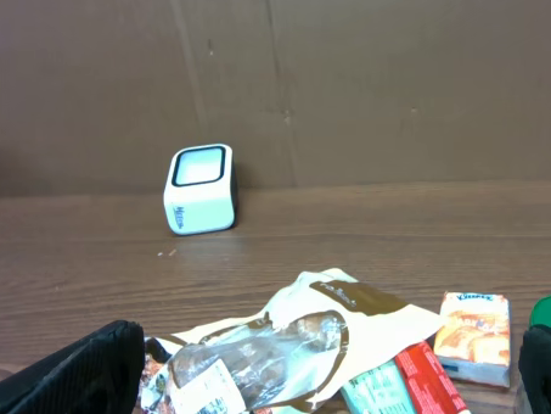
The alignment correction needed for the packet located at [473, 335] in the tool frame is 10 cm right and 15 cm down.
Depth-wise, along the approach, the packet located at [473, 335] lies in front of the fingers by 15 cm.
